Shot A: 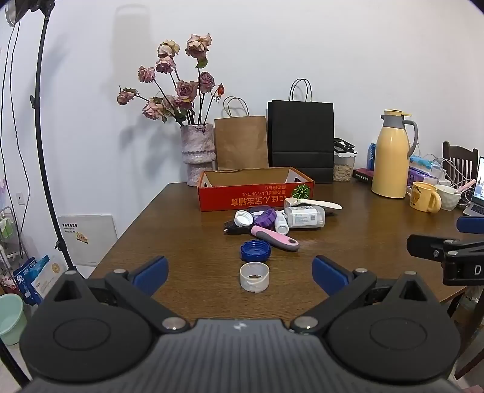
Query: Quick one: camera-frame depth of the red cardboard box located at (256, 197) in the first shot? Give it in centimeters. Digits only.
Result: 61.4
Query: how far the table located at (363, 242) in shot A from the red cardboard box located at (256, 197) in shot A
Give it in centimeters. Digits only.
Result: 30.7
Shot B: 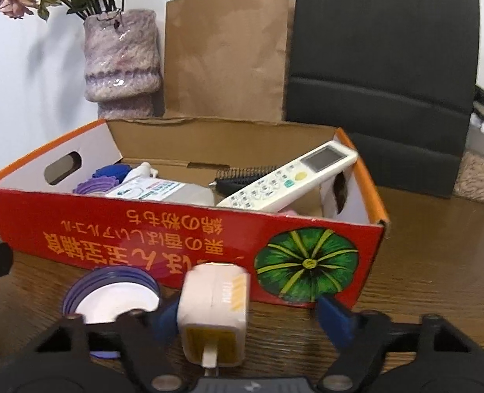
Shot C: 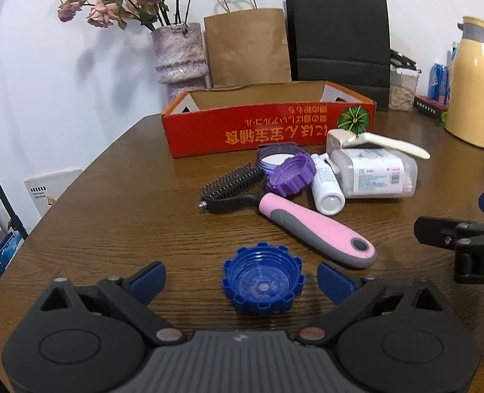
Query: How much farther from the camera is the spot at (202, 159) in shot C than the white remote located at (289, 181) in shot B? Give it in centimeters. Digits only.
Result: 11.9
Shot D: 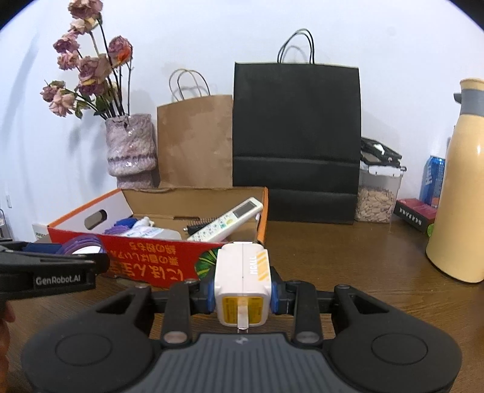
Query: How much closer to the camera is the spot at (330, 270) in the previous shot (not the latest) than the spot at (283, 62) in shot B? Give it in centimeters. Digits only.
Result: 25.9
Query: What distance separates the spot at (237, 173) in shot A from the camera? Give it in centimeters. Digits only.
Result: 81.7
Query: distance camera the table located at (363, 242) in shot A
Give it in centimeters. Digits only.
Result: 42.5
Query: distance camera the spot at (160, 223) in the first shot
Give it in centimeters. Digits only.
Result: 54.9
